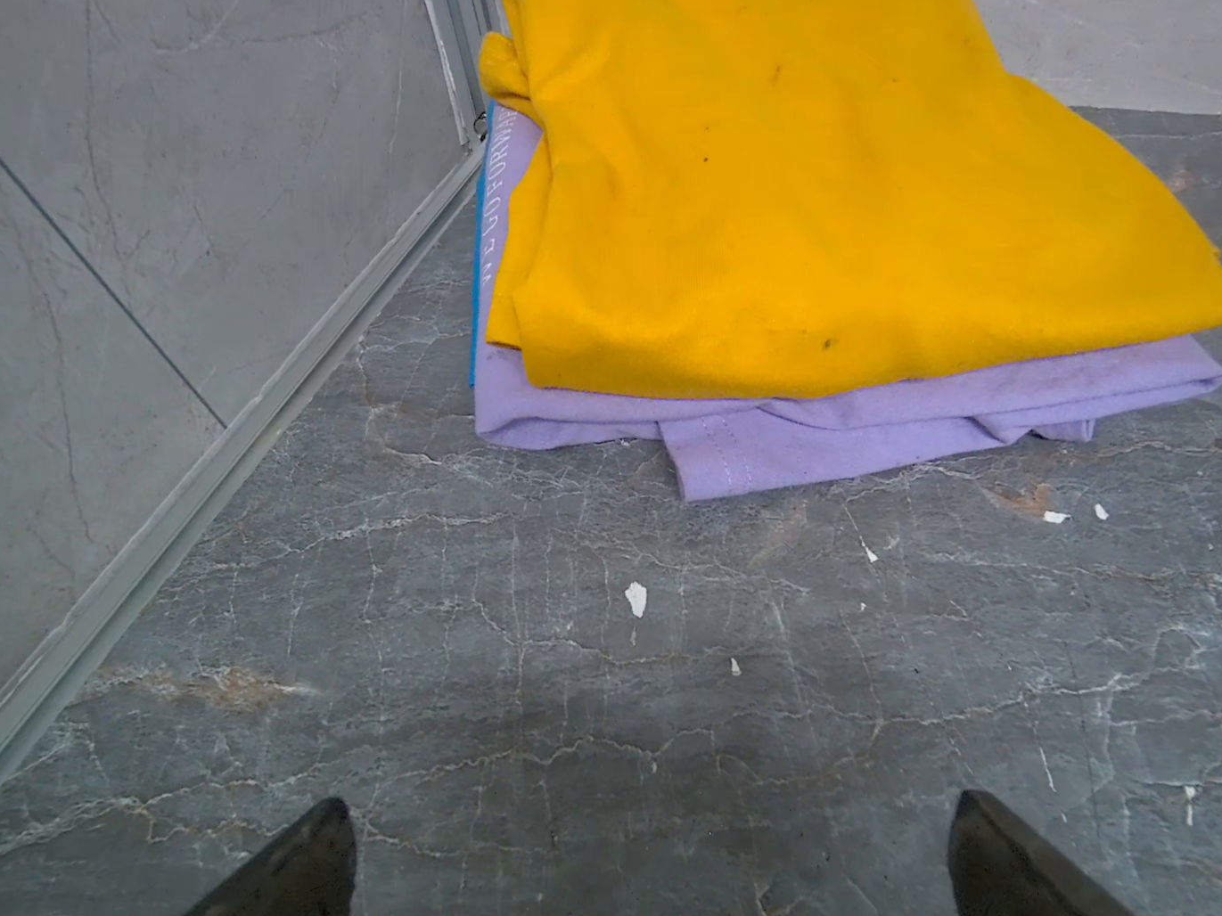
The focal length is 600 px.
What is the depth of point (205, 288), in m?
0.27
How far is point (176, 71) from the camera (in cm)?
24.4
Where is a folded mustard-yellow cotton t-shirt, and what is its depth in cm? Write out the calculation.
Position in the image: (816, 196)
Edges: (513, 194), (1170, 194)
Size in the image = 1170 - 513 = 657 px
Real size ~ 20.3 cm
Depth = focal length * real size / size in the image = 600 * 20.3 / 657 = 18.5 cm
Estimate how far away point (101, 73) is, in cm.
22.0
